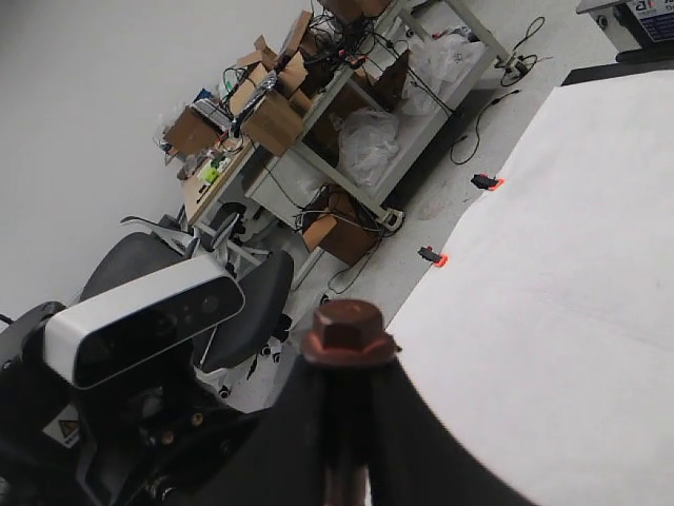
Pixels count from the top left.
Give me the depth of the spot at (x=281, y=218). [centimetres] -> Its depth is about 319.2 cm.
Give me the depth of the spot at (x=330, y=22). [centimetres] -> Its depth is about 298.8 cm.
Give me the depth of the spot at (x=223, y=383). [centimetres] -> Its depth is about 314.4 cm.
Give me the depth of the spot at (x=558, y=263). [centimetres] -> Its depth is about 53.2 cm.
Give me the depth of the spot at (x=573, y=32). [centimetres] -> Its depth is about 254.3 cm.
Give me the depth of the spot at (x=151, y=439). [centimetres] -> Its depth is about 16.6 cm.
